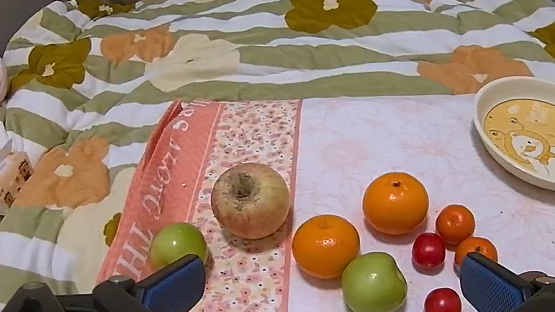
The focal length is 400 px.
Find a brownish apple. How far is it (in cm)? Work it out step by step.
Position in the image: (249, 200)
Endpoints: (215, 217), (286, 184)
Apparent span = sqrt((286 - 215)**2 + (217 - 184)**2) = 78 px
Physical span ~ 7.1 cm
Distance from the camera = focal length * physical span / apparent span = 400 * 7.1 / 78 = 36.4 cm
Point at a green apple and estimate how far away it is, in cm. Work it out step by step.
Position in the image: (373, 281)
Endpoints: (344, 300), (400, 272)
Apparent span = sqrt((400 - 344)**2 + (300 - 272)**2) = 63 px
Physical span ~ 4.9 cm
Distance from the camera = focal length * physical span / apparent span = 400 * 4.9 / 63 = 31.1 cm
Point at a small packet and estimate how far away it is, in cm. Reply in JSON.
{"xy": [7, 173], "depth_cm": 61.8}
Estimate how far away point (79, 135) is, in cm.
82.2
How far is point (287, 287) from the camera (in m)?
0.342
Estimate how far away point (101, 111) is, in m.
0.879
